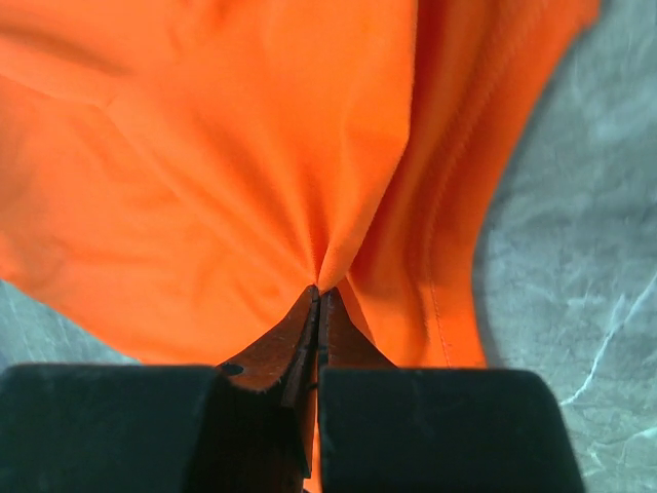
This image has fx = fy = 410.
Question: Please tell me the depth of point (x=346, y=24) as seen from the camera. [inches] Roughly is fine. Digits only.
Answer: 6

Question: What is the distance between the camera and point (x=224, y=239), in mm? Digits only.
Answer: 240

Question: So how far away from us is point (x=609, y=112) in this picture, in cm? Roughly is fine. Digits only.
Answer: 14

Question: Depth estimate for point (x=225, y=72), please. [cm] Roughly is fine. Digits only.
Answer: 20

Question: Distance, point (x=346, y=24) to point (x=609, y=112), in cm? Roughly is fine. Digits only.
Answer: 10

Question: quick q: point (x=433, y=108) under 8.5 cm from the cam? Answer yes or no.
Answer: No

